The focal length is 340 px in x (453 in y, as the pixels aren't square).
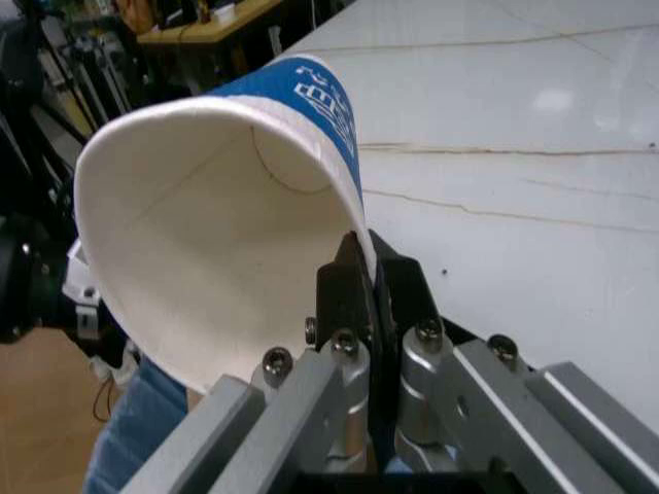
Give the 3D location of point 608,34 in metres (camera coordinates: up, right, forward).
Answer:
(0.242, 0.426, 0.498)

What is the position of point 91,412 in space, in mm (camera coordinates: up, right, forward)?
(-495, -943, 1319)

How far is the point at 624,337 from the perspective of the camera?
0.23 metres

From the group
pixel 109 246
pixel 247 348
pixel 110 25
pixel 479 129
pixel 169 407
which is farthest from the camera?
pixel 110 25

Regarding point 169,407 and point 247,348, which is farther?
point 169,407

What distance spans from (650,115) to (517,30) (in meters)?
0.29

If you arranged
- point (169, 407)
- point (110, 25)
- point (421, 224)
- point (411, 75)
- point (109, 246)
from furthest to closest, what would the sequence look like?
point (110, 25)
point (411, 75)
point (421, 224)
point (169, 407)
point (109, 246)

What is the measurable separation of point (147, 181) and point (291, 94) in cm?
7.3

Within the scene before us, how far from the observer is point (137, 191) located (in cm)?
15.0

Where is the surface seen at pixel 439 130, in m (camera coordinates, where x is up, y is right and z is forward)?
(0.122, 0.156, 0.458)

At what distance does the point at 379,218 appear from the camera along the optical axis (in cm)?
37.7

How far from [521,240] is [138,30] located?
7.248ft

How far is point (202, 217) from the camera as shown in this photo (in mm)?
184

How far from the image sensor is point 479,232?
0.33m

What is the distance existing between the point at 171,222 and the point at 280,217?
0.06 meters

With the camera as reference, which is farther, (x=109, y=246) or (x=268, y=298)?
(x=268, y=298)

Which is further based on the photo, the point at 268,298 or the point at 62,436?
the point at 62,436

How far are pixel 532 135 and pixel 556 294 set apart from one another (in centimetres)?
19.6

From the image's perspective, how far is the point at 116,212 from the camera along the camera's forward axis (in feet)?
0.48

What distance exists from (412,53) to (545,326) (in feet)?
1.71

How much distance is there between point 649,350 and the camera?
0.727 ft

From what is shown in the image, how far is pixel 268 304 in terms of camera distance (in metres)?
0.19

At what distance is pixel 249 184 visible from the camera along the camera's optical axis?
7.72 inches
